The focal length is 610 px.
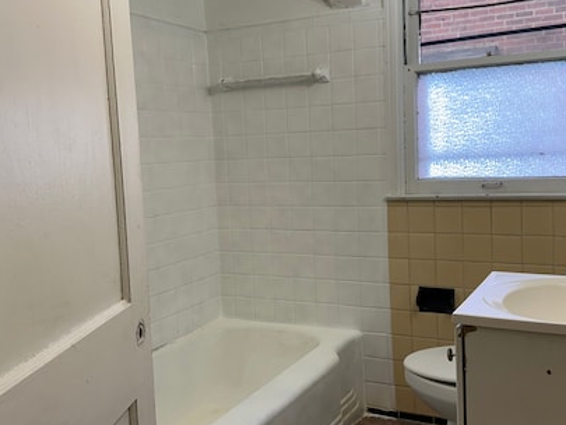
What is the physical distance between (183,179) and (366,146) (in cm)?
88

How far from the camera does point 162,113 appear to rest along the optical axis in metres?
2.79

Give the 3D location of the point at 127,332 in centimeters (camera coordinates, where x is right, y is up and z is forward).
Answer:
(-30, -23, 118)

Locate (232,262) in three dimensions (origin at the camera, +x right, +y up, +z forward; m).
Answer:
(-0.26, -0.25, 3.15)

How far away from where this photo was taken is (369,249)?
281cm

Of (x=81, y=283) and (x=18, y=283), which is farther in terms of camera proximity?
(x=81, y=283)

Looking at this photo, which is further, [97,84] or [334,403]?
[334,403]

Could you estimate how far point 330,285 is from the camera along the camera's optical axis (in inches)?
115

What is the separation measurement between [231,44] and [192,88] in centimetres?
29

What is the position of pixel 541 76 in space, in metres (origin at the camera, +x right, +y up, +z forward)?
(1.05, 0.56, 2.44)

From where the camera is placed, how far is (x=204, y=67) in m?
3.05

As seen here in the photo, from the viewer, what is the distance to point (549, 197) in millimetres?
2421

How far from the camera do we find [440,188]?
264 cm

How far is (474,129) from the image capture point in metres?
2.59

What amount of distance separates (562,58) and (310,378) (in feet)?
5.30

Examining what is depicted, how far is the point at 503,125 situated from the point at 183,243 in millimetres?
1545

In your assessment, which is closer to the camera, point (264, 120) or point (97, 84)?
point (97, 84)

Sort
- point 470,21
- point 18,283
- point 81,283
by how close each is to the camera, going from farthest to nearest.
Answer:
point 470,21 > point 81,283 > point 18,283

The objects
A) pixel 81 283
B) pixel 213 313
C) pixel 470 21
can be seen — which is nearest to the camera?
pixel 81 283

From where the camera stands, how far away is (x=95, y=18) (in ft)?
3.60

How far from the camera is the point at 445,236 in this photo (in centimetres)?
263

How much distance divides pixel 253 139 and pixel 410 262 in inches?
38.0

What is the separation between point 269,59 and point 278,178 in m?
0.57
